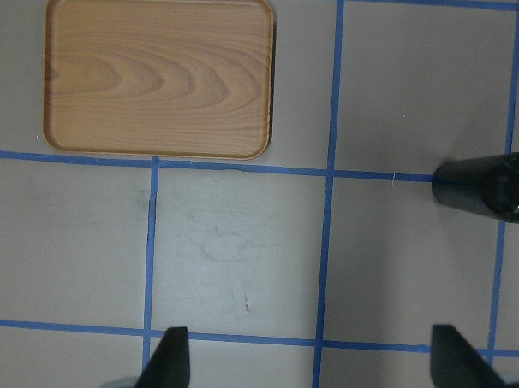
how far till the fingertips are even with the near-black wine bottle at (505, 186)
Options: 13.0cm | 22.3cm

22.3cm

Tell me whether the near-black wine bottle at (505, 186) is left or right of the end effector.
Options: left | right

right

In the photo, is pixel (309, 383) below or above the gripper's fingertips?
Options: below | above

below

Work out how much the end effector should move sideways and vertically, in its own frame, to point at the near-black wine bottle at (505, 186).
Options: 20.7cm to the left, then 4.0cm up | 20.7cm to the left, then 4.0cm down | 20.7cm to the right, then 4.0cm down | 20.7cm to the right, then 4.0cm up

20.7cm to the right, then 4.0cm up

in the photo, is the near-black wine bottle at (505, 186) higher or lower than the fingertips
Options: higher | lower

higher

